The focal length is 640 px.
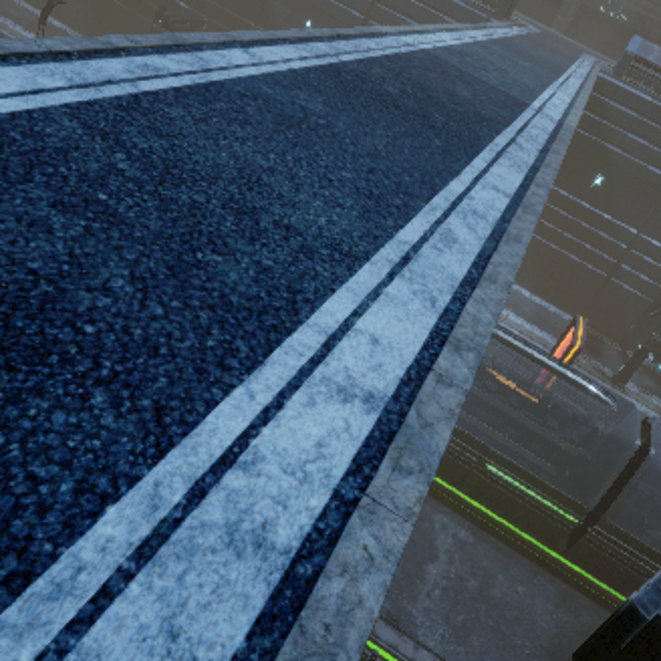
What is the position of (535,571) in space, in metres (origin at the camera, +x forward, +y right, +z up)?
(21.75, 6.72, -7.66)

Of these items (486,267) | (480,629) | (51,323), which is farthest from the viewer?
(480,629)

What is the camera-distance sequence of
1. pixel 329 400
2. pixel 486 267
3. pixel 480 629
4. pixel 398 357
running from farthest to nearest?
pixel 480 629
pixel 486 267
pixel 398 357
pixel 329 400

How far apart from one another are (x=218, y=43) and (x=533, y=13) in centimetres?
3870

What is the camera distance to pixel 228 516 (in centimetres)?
288

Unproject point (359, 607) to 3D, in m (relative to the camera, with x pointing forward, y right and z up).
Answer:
(2.76, 0.13, -1.09)

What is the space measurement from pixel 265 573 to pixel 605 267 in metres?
34.3

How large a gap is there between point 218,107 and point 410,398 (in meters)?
3.96

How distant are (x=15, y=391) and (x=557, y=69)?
75.1 feet

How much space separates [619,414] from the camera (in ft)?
95.8

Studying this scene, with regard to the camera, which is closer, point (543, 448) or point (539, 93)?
point (539, 93)

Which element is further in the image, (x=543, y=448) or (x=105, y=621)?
(x=543, y=448)

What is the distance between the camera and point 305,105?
296 inches

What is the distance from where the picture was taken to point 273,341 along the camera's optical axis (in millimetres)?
3876

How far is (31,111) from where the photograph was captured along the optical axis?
489cm

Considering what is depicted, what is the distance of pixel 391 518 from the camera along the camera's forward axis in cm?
317

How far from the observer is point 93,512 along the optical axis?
105 inches

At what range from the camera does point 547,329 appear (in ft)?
108

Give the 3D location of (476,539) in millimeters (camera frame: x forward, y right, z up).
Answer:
(21861, 4851, -6651)

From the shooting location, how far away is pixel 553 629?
20277 millimetres

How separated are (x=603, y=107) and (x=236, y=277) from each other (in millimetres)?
31237

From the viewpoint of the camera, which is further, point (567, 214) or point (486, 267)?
point (567, 214)

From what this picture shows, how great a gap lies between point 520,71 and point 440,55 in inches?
174
